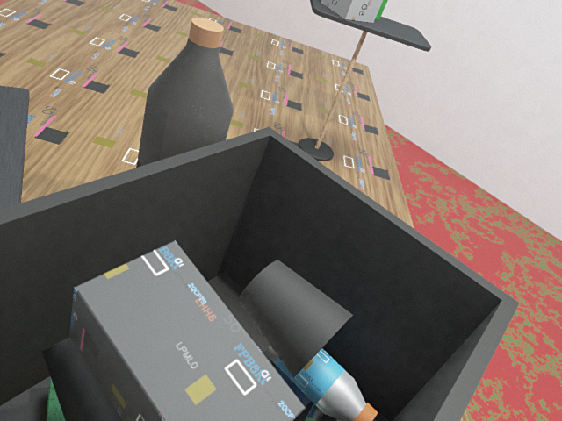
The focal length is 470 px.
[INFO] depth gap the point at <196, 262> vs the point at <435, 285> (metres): 0.110
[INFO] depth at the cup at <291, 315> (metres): 0.416
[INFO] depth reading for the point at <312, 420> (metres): 0.485
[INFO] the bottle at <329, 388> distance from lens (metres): 0.459
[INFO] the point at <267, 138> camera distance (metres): 0.498
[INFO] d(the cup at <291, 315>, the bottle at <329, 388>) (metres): 0.100
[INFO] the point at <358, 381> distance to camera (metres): 0.539
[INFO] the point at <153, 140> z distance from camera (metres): 0.469
